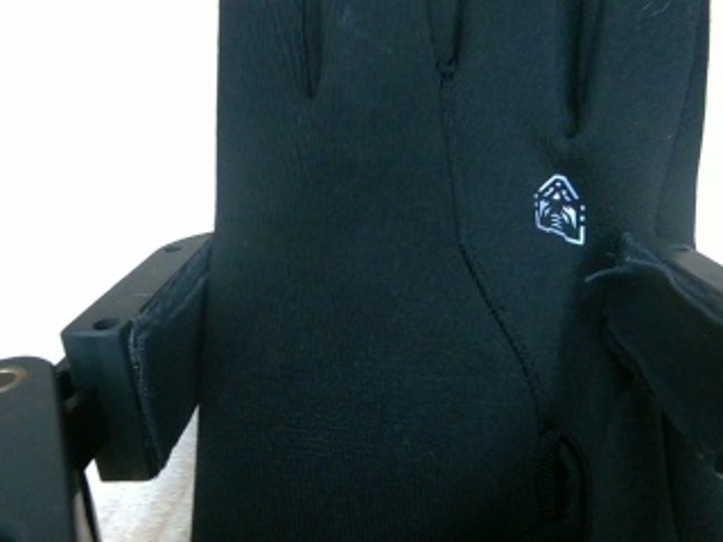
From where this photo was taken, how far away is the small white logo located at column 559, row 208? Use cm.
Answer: about 9.9 cm
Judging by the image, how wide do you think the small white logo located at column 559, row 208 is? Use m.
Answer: about 0.010 m
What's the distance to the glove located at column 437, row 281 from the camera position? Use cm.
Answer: about 9.3 cm
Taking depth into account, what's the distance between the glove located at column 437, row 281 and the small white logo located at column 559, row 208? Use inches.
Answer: about 1.2 in
